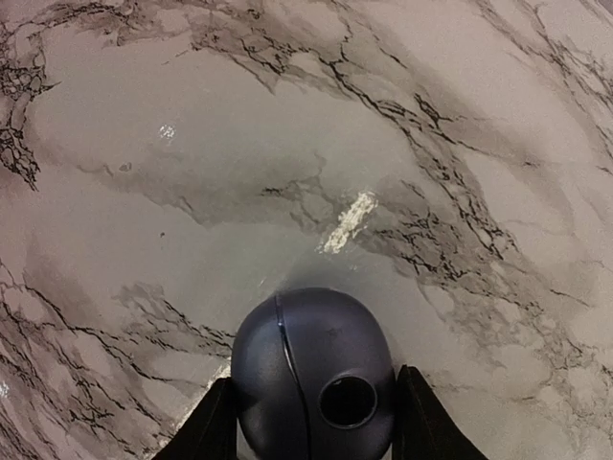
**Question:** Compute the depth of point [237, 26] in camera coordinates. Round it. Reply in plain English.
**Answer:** Looks like 0.13 m.

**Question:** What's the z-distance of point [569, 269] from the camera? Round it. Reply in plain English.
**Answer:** Around 0.10 m.

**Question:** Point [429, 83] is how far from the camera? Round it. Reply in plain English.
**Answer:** 0.12 m or so.

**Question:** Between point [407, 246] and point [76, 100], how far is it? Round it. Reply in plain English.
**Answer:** 0.16 m or so.

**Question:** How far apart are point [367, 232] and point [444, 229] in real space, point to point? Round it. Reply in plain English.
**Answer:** It's about 0.03 m.

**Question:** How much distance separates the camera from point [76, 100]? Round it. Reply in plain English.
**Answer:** 0.13 m or so.

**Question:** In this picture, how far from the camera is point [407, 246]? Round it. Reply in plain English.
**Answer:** About 0.11 m from the camera.

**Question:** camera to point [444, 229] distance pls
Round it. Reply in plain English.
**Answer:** It's 0.11 m away.

